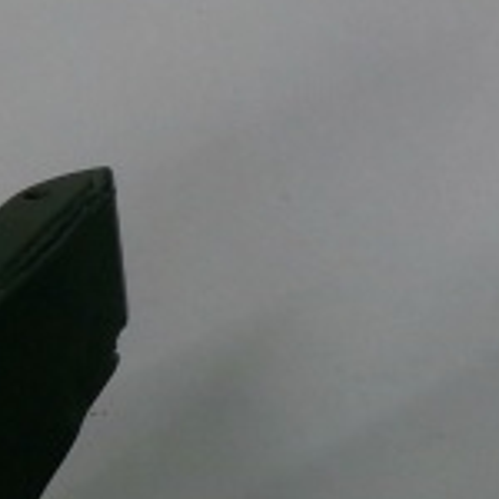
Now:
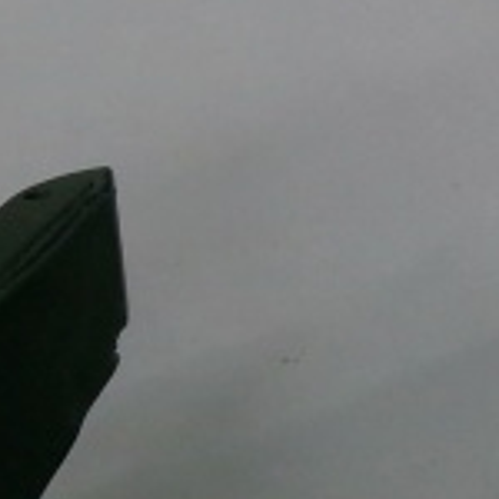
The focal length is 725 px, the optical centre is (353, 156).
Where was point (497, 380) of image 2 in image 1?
[323, 413]
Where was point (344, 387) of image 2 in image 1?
[158, 440]
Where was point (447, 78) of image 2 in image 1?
[281, 81]
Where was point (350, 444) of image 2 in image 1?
out of view
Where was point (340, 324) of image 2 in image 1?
[157, 369]
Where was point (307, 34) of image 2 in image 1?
[133, 49]
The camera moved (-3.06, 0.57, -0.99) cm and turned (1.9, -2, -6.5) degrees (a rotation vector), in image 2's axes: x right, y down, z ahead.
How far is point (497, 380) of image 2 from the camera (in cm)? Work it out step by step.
Same point in image 1: (323, 413)
Lens distortion: small
With the camera's turn undone = (323, 413) rotated by (-1.9, 2, 6.5) degrees = (317, 436)
Disparity in x = 317 - 497 = -180 px
Pixels from centre = 317 - 353 = -36 px
Depth = (focal length · move right - pixels from centre · move ahead) / disparity = (725 · (-3.06) - (-36) · (-0.99)) / (-180) = (-2218.5 - 35.64) / (-180) = -2254.14 / (-180) = 12.5 cm
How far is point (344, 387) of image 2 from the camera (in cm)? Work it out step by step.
Same point in image 1: (158, 440)
Lens distortion: small
With the camera's turn undone = (158, 440) rotated by (-1.9, 2, 6.5) degrees = (150, 442)
Disparity in x = 150 - 344 = -194 px
Pixels from centre = 150 - 353 = -203 px
Depth = (focal length · move right - pixels from centre · move ahead) / disparity = (725 · (-3.06) - (-203) · (-0.99)) / (-194) = (-2218.5 - 200.97) / (-194) = -2419.47 / (-194) = 12.5 cm
